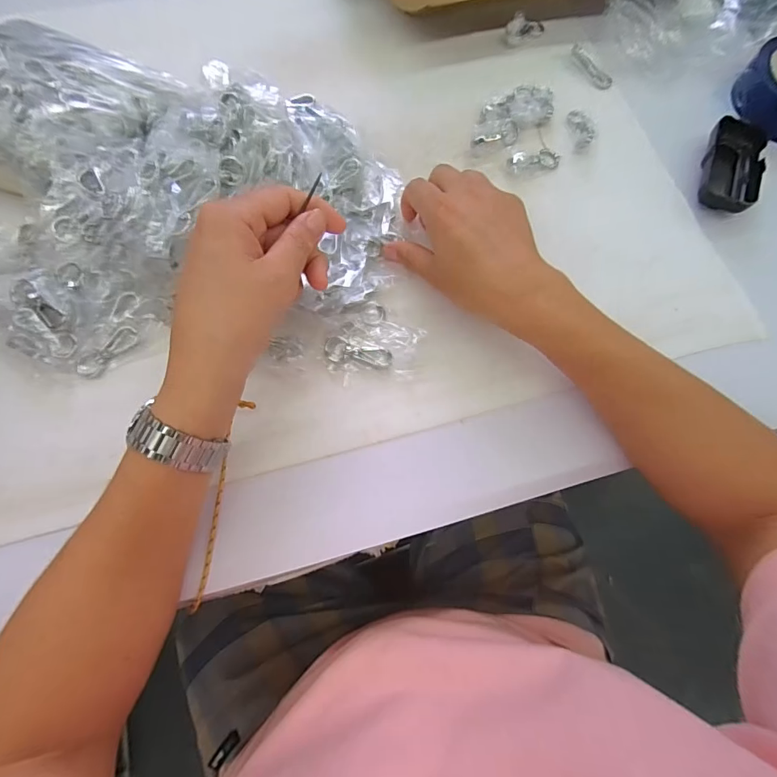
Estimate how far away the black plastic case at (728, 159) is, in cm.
44.0
